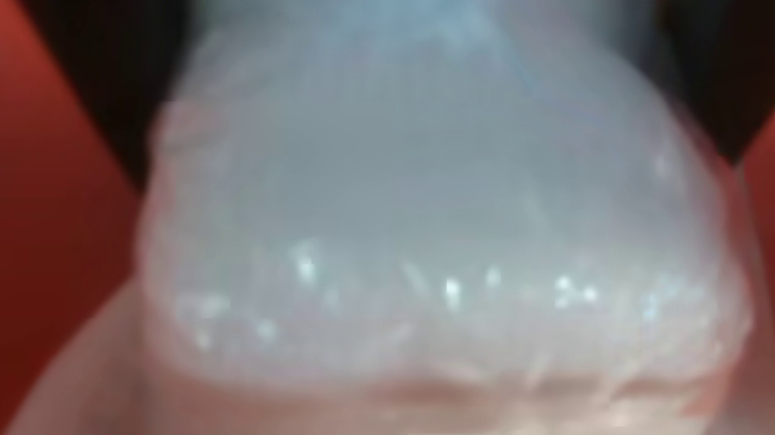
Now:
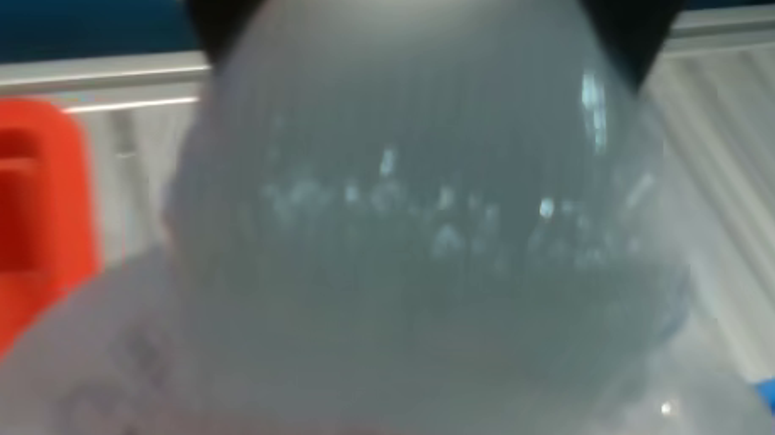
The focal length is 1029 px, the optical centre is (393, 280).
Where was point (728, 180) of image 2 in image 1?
out of view
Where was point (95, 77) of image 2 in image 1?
out of view
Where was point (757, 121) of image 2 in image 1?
out of view
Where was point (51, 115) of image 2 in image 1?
out of view
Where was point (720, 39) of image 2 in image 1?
out of view
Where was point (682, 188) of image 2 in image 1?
out of view
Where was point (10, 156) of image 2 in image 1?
out of view
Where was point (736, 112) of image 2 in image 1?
out of view
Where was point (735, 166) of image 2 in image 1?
out of view
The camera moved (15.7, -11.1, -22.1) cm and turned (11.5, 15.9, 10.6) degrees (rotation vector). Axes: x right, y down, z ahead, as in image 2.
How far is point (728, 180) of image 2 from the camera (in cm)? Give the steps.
Same point in image 1: out of view, so can't triangulate
Depth by eye ≈ 53.8 cm
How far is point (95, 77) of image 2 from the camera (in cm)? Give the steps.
Same point in image 1: out of view, so can't triangulate
Depth by eye ≈ 50.8 cm
